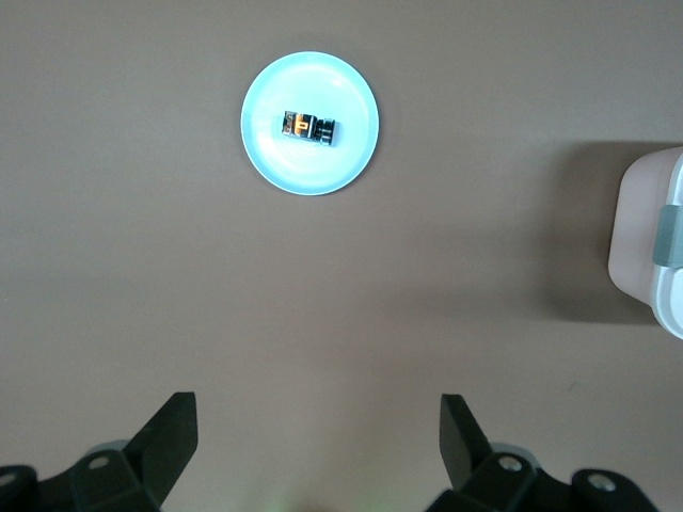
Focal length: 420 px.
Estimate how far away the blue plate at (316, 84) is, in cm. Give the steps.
True span ≈ 18.5 cm
Opposite edges: (310, 52), (310, 194)
Apparent span = 194 - 52 = 142 px
Distance from the camera = focal length × true span / apparent span = 420 × 18.5 / 142 = 54.7 cm
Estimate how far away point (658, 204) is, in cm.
45.9
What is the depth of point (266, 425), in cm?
65.5
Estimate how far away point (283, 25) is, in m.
0.55
